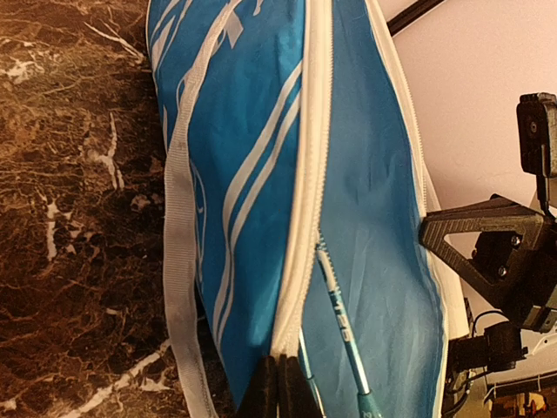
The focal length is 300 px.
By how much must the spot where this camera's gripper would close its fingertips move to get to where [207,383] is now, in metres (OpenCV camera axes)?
(-0.048, 0.069, 0.092)

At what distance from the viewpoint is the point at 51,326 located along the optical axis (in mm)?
137

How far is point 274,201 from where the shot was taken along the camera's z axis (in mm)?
96

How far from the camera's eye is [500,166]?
1.769ft

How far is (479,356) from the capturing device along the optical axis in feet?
1.314

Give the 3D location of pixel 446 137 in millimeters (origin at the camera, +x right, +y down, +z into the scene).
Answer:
(429, -178, 629)

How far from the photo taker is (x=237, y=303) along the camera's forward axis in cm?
10.5

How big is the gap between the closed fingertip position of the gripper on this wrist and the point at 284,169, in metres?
0.067

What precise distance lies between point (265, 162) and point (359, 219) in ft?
0.302

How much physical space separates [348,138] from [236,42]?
0.085 meters

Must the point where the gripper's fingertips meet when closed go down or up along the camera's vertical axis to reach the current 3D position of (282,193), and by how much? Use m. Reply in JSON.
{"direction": "up", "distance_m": 0.059}

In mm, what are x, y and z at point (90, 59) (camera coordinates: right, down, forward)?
(-166, -138, 215)

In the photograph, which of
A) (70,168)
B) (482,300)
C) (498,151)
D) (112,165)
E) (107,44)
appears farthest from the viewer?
(482,300)

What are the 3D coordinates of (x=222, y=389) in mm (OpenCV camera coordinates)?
(-36, 131, 189)

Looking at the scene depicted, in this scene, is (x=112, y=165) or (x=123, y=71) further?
(x=123, y=71)

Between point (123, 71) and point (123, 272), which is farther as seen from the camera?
point (123, 71)

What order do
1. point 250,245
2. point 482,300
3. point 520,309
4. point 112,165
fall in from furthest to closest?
point 482,300 → point 112,165 → point 520,309 → point 250,245

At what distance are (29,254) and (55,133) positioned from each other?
0.092m

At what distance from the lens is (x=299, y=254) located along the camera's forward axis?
0.288 ft

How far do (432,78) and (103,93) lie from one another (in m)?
0.731

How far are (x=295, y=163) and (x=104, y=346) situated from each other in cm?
16.2

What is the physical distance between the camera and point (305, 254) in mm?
88

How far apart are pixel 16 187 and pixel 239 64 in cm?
16.5

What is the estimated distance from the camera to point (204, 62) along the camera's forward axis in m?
0.136

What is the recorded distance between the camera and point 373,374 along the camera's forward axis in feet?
0.543

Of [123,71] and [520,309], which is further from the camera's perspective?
[123,71]

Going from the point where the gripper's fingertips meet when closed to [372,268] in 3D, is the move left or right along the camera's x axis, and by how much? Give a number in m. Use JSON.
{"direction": "right", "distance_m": 0.059}
